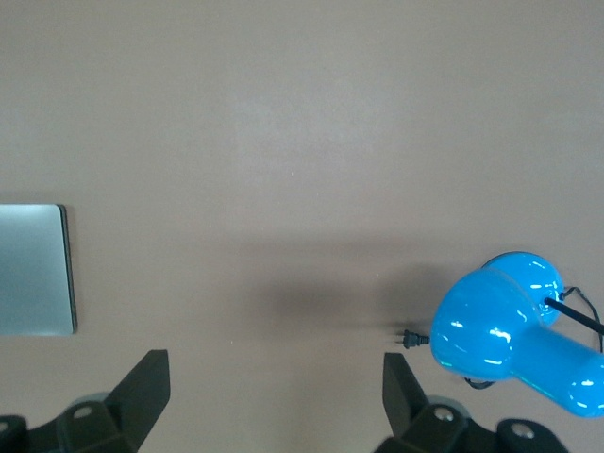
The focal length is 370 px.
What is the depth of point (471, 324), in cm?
33.7
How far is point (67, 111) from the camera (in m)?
0.54
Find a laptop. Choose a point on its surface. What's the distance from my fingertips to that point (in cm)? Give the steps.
Where the fingertips would meet: at (280, 360), depth ≈ 16.4 cm
Laptop: at (36, 285), depth ≈ 57.4 cm
Forward = object depth - fingertip depth = 57.4 - 16.4 = 41.0 cm
Right of the fingertips ≈ -41.5 cm
Down from the fingertips ≈ 3.2 cm
Distance = √(forward² + right² + down²) = √(41.0² + (-41.5)² + 3.2²) = 58.4 cm
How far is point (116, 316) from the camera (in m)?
0.59
